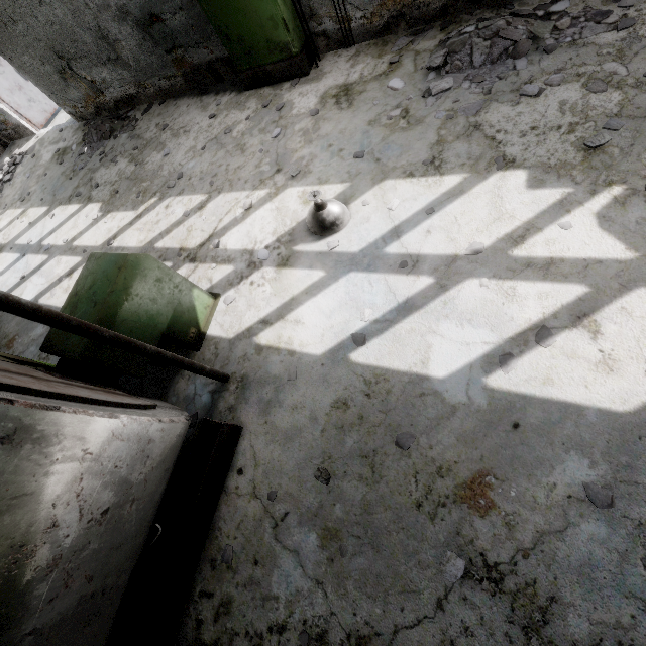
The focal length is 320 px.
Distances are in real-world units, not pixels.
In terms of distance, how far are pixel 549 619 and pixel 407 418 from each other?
1580 millimetres

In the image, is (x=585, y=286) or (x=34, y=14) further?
(x=34, y=14)

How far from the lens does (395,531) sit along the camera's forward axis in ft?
8.92

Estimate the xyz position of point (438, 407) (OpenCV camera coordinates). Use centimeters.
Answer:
(105, 77, 294)

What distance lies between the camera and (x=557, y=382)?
2.67 metres

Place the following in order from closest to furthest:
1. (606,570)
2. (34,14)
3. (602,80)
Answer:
(606,570) < (602,80) < (34,14)

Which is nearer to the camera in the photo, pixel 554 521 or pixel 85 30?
pixel 554 521

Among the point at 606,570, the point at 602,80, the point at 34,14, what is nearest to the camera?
the point at 606,570

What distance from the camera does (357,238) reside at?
3.99 meters

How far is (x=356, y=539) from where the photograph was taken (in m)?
2.80

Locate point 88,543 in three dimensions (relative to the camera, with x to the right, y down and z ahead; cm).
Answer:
(-141, 132, 194)

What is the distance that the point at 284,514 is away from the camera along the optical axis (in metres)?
3.12

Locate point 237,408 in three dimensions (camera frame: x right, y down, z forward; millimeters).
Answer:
(-991, 991, 3752)

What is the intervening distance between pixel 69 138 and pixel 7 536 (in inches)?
446

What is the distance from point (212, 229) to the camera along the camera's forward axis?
16.9 ft

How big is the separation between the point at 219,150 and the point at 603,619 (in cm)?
737

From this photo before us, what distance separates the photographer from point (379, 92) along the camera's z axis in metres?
4.84

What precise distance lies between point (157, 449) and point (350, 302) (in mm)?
2335

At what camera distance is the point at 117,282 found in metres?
3.33

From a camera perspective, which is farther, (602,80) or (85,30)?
(85,30)

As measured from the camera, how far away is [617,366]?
2557mm

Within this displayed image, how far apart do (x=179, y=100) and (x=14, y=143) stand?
8134 mm

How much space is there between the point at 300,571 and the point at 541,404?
100.0 inches
